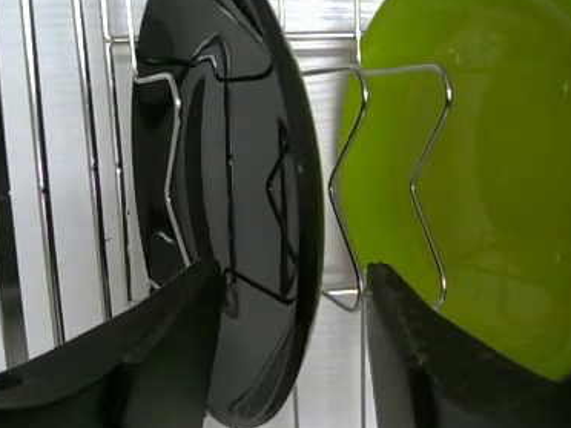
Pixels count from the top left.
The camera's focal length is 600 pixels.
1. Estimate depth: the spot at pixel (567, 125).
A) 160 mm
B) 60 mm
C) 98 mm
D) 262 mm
A
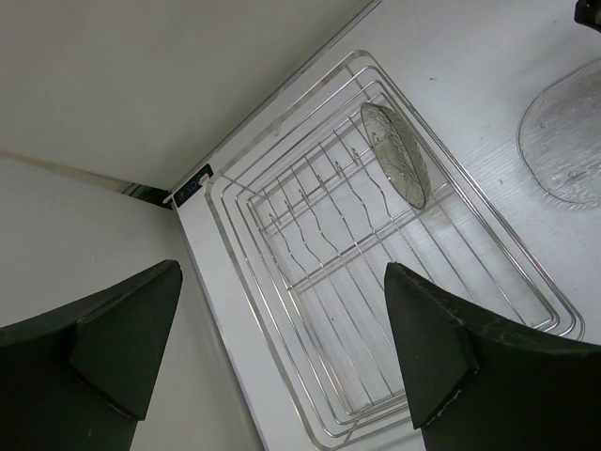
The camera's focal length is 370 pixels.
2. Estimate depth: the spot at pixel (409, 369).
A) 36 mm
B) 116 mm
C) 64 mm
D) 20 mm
B
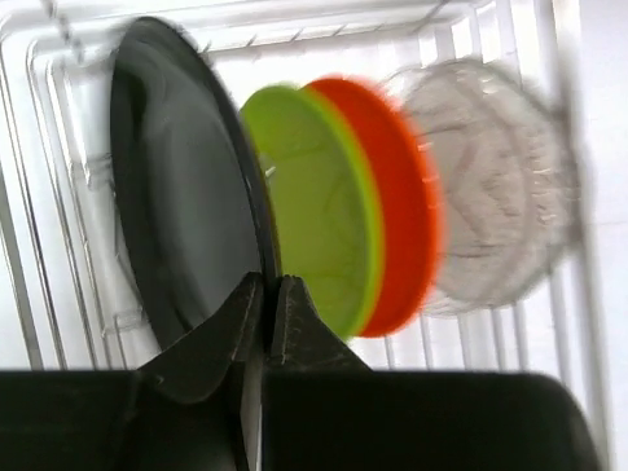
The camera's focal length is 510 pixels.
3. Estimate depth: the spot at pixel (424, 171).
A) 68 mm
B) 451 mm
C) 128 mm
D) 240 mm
D
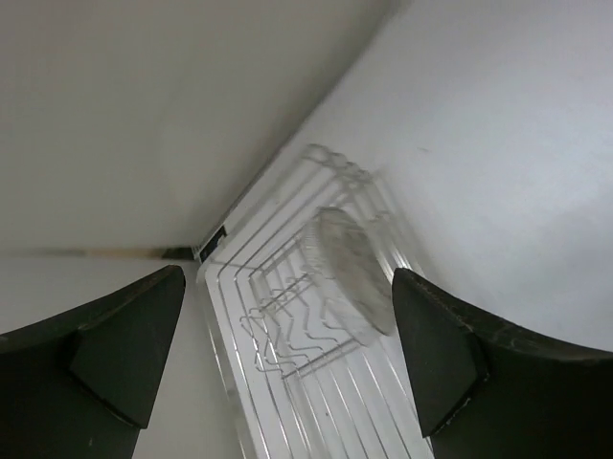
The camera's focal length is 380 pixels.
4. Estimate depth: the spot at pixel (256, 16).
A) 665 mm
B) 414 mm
B
